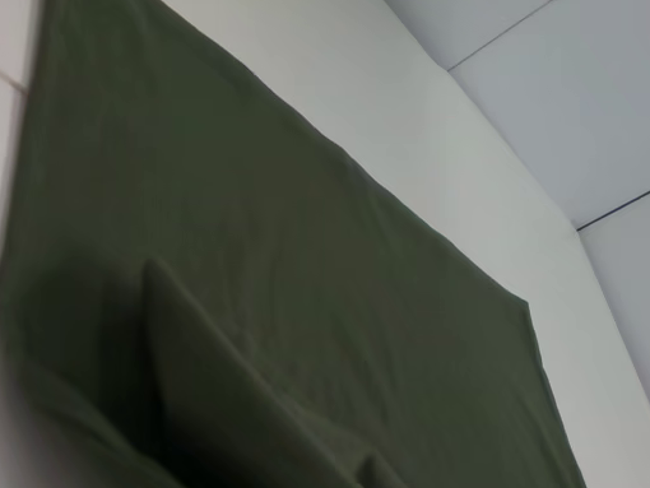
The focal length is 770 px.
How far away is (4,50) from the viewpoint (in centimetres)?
31.3

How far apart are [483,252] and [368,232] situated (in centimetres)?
24.1

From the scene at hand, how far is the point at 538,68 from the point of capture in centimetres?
102.2

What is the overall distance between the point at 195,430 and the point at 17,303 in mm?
71

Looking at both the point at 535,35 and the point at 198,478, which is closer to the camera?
the point at 198,478

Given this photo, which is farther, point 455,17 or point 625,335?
point 625,335

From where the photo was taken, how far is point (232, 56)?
0.475 metres

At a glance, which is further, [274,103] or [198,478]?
[274,103]

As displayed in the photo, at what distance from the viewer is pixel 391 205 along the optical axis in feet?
1.902

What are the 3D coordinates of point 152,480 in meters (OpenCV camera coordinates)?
(-0.054, 0.074, 0.243)

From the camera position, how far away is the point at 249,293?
36.4 cm

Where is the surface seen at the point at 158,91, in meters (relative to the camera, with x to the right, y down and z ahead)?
(-0.082, -0.076, 0.387)

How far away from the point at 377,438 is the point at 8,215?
0.214m

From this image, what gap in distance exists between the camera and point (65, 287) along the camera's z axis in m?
0.265

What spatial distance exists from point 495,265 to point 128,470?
0.550 meters

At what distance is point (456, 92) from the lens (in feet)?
3.256

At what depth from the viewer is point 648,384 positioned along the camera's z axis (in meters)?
1.062

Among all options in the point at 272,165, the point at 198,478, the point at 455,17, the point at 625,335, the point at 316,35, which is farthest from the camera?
the point at 625,335

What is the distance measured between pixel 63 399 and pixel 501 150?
881 mm

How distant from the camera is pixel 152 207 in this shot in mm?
334

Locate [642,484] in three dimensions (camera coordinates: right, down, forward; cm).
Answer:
(32.5, 24.7, 79.5)

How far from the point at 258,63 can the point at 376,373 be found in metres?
0.221

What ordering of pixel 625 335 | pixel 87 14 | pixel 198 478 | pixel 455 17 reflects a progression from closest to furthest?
pixel 198 478 < pixel 87 14 < pixel 455 17 < pixel 625 335
